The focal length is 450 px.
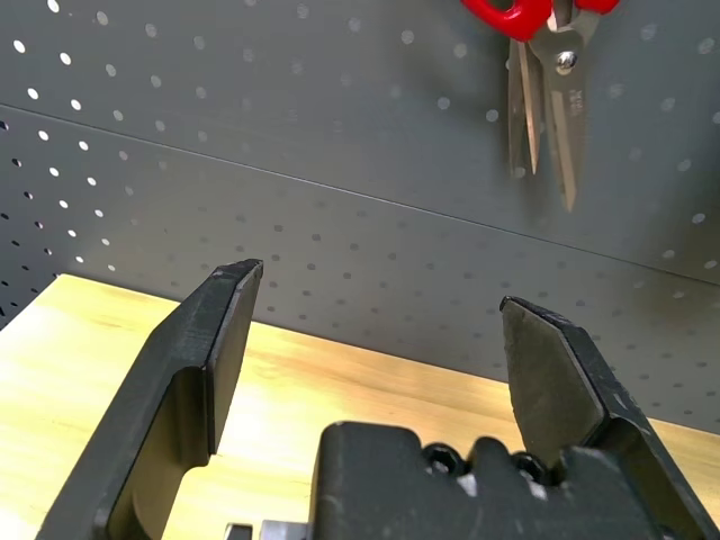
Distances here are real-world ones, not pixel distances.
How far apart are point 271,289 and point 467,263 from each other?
5.07 inches

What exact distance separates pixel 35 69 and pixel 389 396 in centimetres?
27.3

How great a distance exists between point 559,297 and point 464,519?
0.239 meters

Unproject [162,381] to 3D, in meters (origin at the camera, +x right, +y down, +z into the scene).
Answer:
(-0.031, 0.017, 0.070)

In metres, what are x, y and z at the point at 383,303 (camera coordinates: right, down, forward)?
(0.017, 0.019, 0.291)

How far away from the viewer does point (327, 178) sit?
0.785 ft

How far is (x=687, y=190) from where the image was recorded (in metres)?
0.214

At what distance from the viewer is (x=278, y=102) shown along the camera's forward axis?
21.8cm

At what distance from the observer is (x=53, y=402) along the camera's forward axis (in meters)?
0.275

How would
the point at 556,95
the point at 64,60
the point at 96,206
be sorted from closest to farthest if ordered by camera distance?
the point at 556,95
the point at 64,60
the point at 96,206

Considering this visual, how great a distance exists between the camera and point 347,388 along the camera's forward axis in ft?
0.977

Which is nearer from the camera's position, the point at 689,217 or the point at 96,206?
the point at 689,217

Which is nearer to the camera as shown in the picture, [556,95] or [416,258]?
[556,95]

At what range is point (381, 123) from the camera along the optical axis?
0.707 feet

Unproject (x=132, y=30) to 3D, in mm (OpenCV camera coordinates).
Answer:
(-105, -114, 207)

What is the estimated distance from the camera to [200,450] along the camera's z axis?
0.082 metres

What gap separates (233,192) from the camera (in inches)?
10.05

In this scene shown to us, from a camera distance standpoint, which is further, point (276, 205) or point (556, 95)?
point (276, 205)

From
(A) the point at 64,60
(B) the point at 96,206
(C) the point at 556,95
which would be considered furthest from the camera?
(B) the point at 96,206

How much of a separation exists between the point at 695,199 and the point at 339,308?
20.7cm

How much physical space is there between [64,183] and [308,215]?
0.502 feet

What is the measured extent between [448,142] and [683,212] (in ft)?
0.409

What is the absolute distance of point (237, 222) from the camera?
268 millimetres
